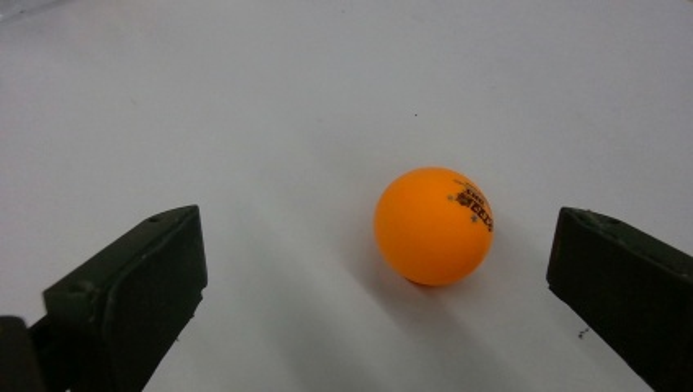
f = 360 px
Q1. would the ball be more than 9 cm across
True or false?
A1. False.

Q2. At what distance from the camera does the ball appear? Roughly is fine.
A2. The ball sits about 10 cm away.

